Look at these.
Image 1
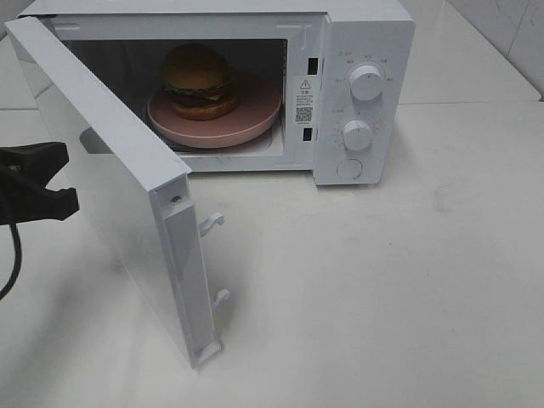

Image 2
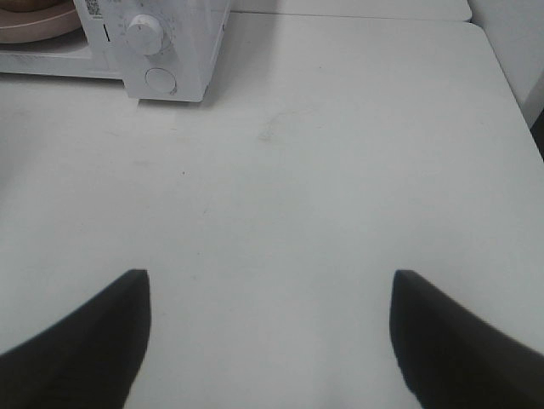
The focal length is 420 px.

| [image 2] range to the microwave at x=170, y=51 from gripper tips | 40.2 centimetres |
